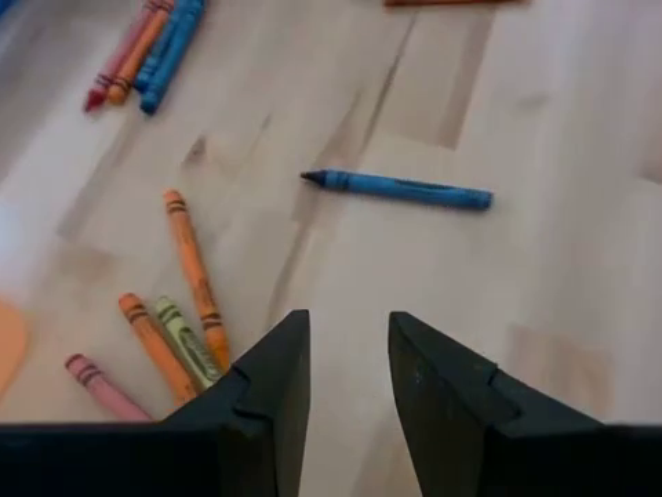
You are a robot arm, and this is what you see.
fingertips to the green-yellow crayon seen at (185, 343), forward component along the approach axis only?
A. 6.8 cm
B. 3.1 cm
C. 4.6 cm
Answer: A
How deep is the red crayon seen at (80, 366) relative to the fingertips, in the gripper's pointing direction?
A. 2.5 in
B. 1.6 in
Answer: A
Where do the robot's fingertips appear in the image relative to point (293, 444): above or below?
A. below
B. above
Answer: B
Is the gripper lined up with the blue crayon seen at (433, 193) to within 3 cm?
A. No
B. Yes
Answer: A
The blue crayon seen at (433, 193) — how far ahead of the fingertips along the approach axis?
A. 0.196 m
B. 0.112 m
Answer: B
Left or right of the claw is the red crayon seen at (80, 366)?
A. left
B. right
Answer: A
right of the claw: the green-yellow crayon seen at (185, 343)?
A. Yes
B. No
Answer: B
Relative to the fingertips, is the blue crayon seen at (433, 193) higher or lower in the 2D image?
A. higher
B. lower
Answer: A
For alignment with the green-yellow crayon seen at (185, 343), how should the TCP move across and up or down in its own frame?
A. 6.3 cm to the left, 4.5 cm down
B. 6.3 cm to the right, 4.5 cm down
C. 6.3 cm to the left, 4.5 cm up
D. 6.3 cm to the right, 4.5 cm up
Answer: A
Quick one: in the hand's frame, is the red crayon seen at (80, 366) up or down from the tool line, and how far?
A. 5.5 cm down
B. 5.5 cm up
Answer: A
